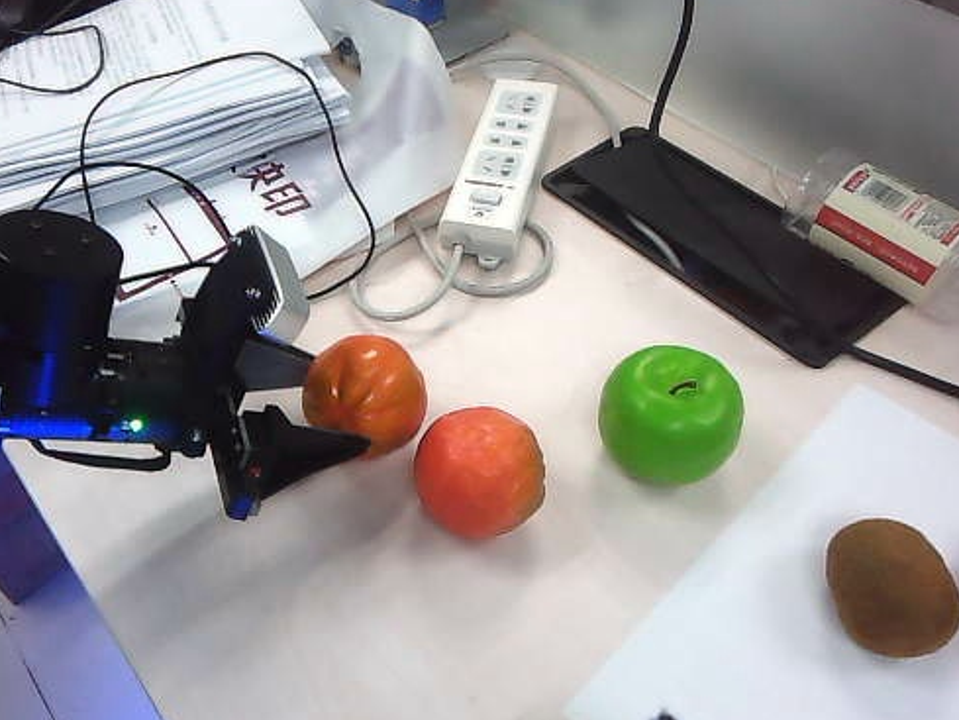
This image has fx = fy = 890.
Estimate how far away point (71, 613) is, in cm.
138.9
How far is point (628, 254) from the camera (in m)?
0.673
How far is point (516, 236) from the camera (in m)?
0.643
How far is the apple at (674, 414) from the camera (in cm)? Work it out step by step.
Real span: about 7.8 cm
Endpoints: (599, 414), (742, 414)
Span in pixels = 742 - 599 = 143 px
Depth = focal length * real span / span in pixels = 890 * 7.8 / 143 = 48.5 cm
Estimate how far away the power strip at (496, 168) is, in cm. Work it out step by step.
Real span: about 5.9 cm
Endpoints: (465, 158), (536, 181)
Span in pixels = sqrt((536 - 465)^2 + (181 - 158)^2) = 75 px
Depth = focal length * real span / span in pixels = 890 * 5.9 / 75 = 70.0 cm
